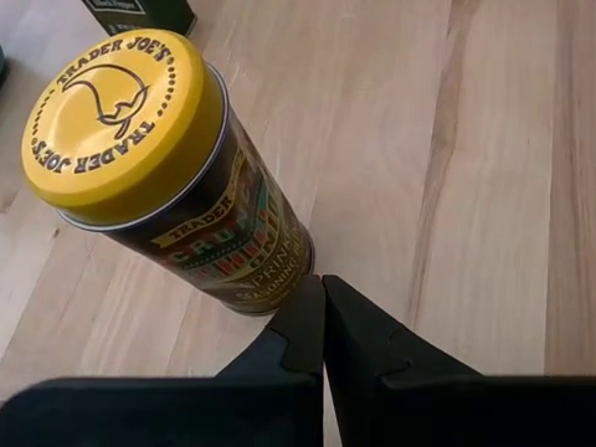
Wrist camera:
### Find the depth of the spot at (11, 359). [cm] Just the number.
19.1

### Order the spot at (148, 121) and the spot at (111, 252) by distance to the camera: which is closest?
spot at (148, 121)

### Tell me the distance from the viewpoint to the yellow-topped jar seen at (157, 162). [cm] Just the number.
7.8

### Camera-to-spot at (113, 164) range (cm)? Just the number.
7.7

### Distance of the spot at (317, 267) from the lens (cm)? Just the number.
17.3

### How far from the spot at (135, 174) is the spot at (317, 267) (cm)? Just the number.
10.8

